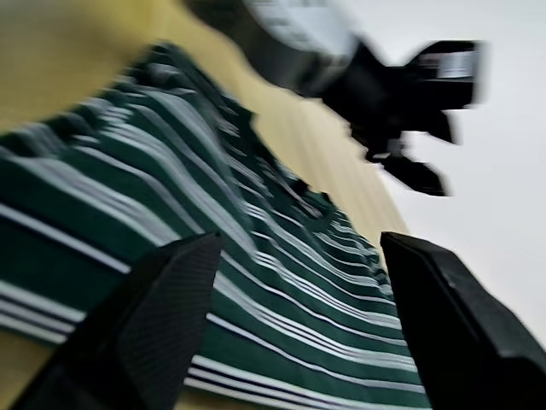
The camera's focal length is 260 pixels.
Input: Looking at this photo, would you say the surface at column 8, row 272 is nearer to the camera than the surface at column 350, row 296? (yes/no)
Output: yes
Input: Looking at this photo, would you say the surface at column 55, row 326 is nearer to the camera than the surface at column 156, row 301? (yes/no)
Output: no
Input: Looking at this photo, would you say the surface at column 78, row 158 is nearer to the camera than the surface at column 461, row 282? (yes/no)
Output: no
